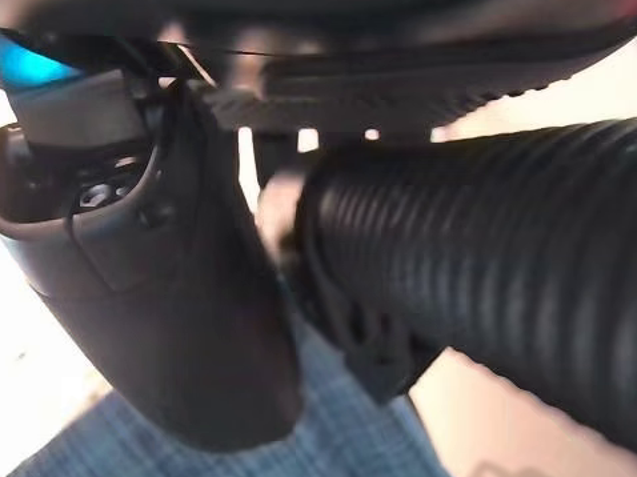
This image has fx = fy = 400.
Please report the distance between the lens and the surface at (247, 408).
A. 3.6 in B. 7.2 in
-> A
Identify whichever of the surface at (43, 455) and the surface at (60, 237) lies farther from the camera.
A. the surface at (43, 455) B. the surface at (60, 237)
-> A
Please tell me the depth of the surface at (403, 231) as seen from the camera.
A. 1.4 in B. 2.7 in
-> B
